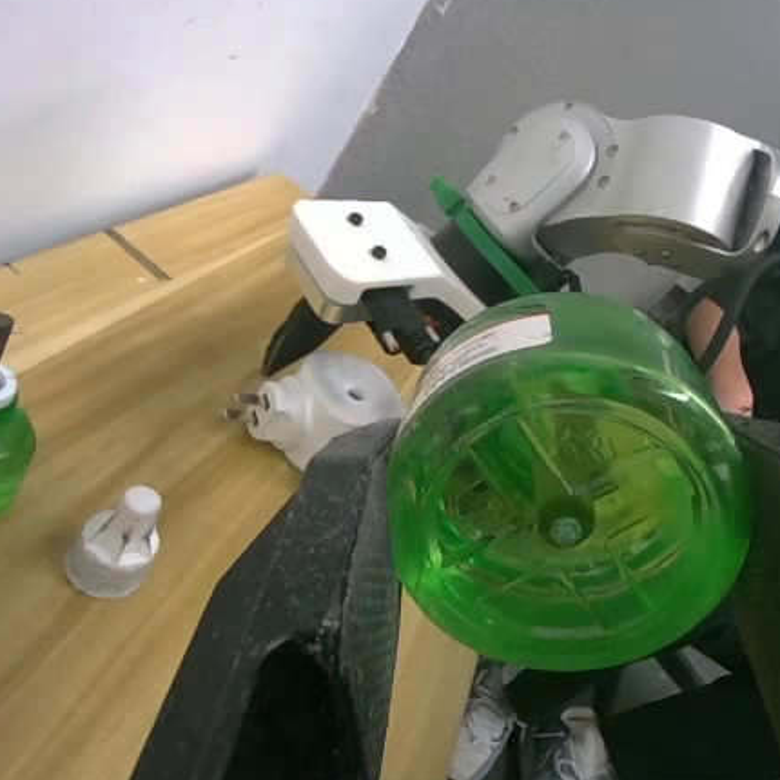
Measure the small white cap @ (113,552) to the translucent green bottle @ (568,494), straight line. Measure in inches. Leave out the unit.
8.2
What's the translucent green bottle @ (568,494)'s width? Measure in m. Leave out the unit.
0.042
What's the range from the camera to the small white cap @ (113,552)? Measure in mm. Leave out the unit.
239
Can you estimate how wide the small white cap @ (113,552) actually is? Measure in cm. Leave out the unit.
2.5
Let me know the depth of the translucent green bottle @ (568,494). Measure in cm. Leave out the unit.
8.6
